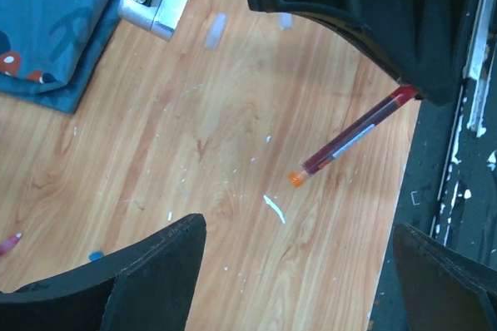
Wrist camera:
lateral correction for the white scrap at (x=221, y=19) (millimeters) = 93 left
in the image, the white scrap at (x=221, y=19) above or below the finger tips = above
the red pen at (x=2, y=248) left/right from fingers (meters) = 0.305 left
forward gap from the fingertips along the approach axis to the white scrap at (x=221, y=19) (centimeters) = 31.2
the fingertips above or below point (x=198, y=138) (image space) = below
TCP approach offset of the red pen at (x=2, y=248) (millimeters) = 93
